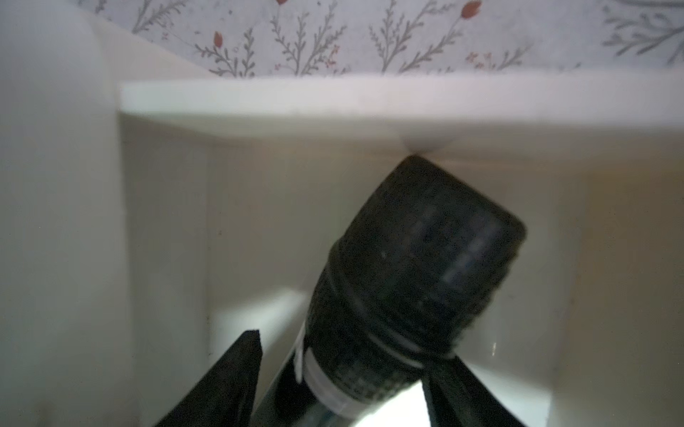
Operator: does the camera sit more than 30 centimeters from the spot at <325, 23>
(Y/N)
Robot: N
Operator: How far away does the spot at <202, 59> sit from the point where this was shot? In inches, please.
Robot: Approx. 5.2 inches
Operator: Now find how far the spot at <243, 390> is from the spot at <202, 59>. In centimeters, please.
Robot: Approx. 15.0 centimeters
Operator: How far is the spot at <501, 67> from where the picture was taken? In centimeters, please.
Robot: Approx. 9.1 centimeters
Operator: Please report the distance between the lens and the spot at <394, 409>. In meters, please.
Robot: Approx. 0.117 meters
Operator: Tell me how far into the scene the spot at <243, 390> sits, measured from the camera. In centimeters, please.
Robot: Approx. 7.9 centimeters
